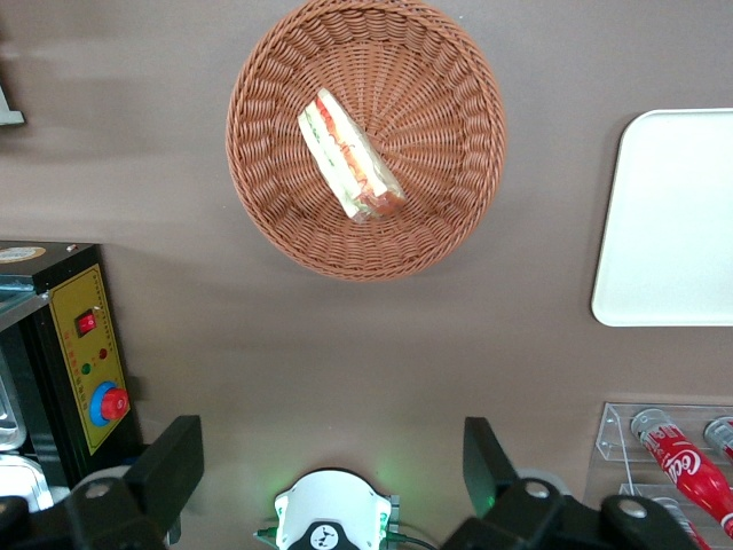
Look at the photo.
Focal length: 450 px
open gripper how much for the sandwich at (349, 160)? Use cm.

Around 5.6 centimeters.

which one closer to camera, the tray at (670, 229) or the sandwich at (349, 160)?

The sandwich.

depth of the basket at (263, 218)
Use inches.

Around 19.8 inches.

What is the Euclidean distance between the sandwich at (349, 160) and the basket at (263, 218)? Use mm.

Around 134 millimeters.

